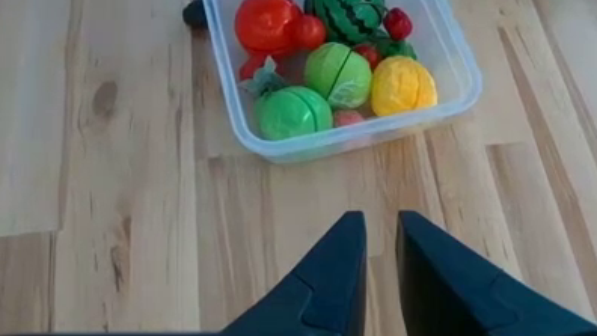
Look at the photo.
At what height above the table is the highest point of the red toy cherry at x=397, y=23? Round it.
Around 5 cm
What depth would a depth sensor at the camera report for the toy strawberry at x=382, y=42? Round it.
Around 40 cm
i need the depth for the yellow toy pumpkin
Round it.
Around 37 cm
